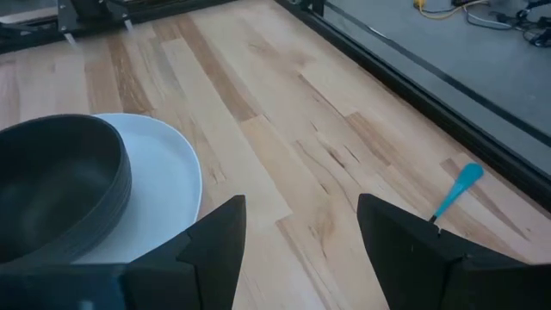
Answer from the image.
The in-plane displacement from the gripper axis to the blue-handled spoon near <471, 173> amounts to 20 centimetres right and 7 centimetres down.
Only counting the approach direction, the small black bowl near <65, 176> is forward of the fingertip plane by 16 centimetres.
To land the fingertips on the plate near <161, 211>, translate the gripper 13 centimetres left, 10 centimetres down and 15 centimetres forward.
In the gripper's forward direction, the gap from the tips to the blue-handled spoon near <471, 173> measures 19 centimetres.
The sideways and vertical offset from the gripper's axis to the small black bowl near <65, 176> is 22 centimetres left and 6 centimetres down.
